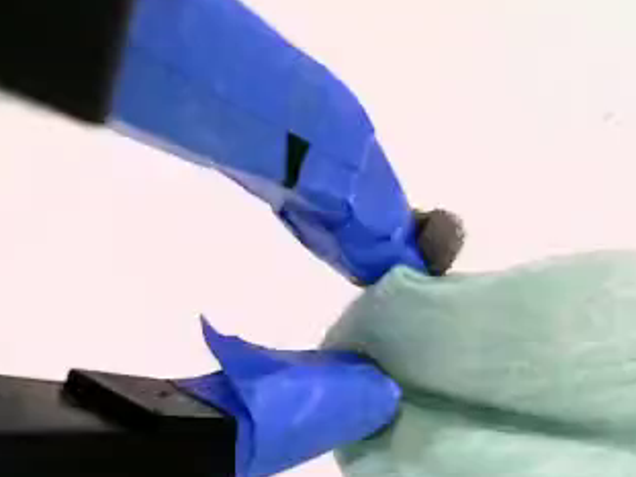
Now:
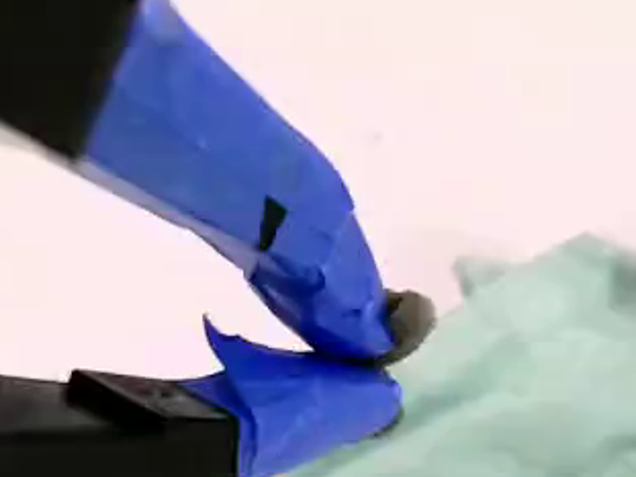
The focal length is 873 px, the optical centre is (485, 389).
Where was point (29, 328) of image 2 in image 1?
[223, 211]
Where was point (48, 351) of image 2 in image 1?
[229, 247]
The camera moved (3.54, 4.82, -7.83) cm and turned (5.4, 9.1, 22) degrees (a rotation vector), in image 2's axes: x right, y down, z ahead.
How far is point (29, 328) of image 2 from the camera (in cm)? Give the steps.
Same point in image 1: (223, 211)
Lens distortion: too large to triangulate
Depth by eye: about 49.7 cm
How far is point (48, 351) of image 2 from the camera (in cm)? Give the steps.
Same point in image 1: (229, 247)
Lens distortion: too large to triangulate
Depth by eye: about 46.9 cm
